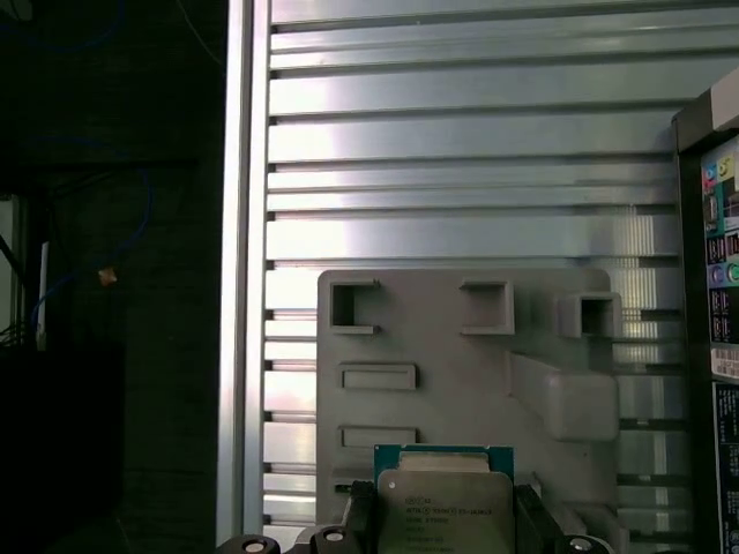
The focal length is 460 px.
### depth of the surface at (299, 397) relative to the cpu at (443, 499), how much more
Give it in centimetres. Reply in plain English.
The distance from the camera to the surface at (299, 397) minus the distance to the cpu at (443, 499) comes out to 21.3 cm.

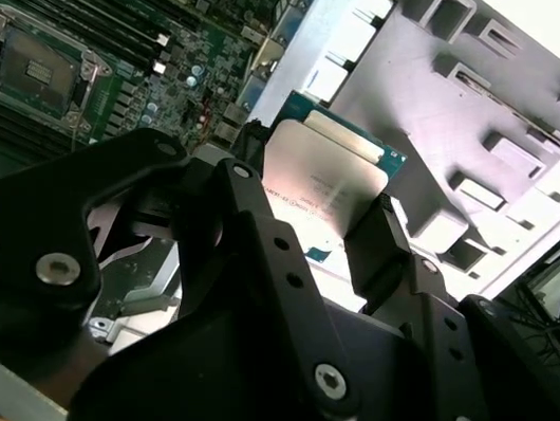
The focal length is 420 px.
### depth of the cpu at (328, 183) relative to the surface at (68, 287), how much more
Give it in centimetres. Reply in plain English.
The distance from the camera to the cpu at (328, 183) minus the distance to the surface at (68, 287) comes out to 8.6 cm.

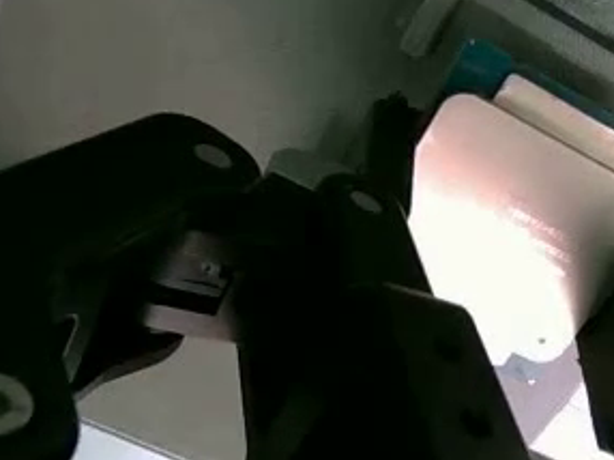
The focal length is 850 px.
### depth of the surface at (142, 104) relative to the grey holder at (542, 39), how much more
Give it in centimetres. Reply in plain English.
The distance from the camera to the surface at (142, 104) minus the distance to the grey holder at (542, 39) comes out to 3.0 cm.

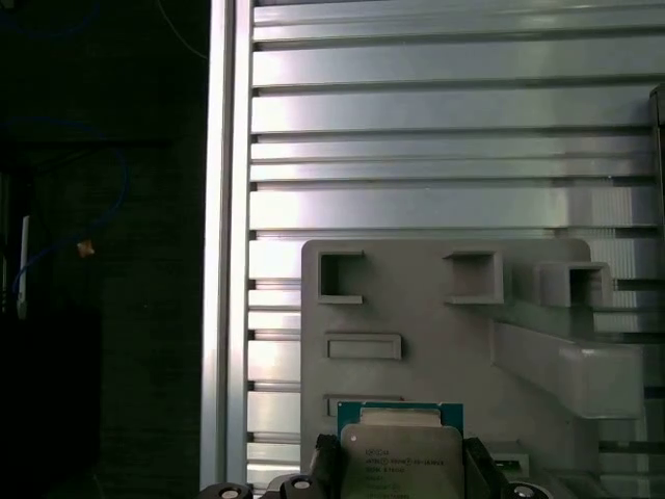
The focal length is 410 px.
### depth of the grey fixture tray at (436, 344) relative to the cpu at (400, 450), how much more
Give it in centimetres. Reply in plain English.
The distance from the camera to the grey fixture tray at (436, 344) minus the distance to the cpu at (400, 450) comes out to 16.9 cm.

